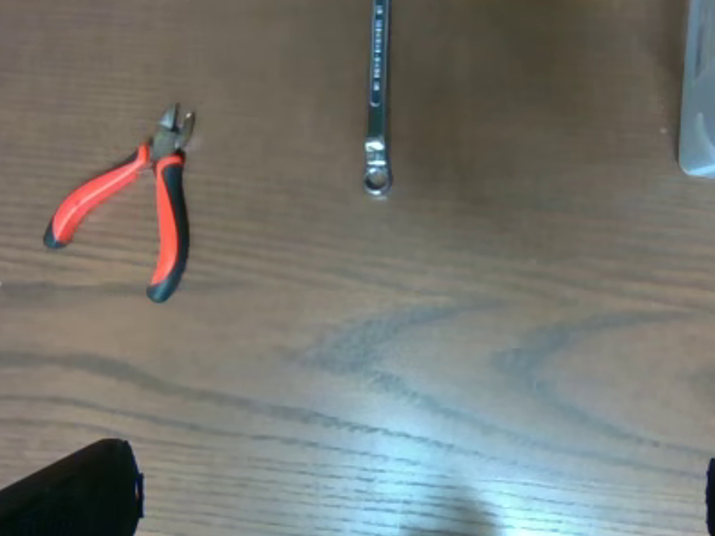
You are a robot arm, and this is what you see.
Fingertips: closer than 20 inches to the pliers?
yes
The silver wrench sideways from the fingers: how far?
left: 1.0 inches
How much farther forward along the tool axis is the silver wrench than the fingertips?
9.7 inches
